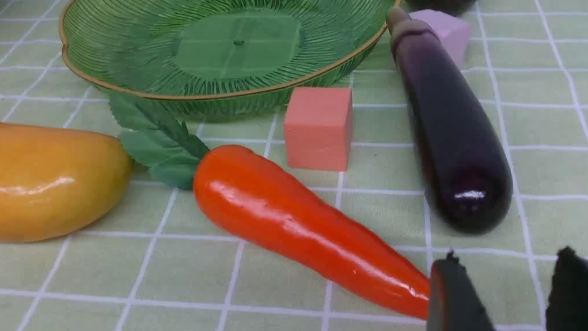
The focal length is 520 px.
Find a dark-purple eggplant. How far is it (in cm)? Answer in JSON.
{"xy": [464, 166], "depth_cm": 24.8}
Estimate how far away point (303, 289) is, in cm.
25.2
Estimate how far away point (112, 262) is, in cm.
27.4
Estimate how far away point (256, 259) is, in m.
0.267
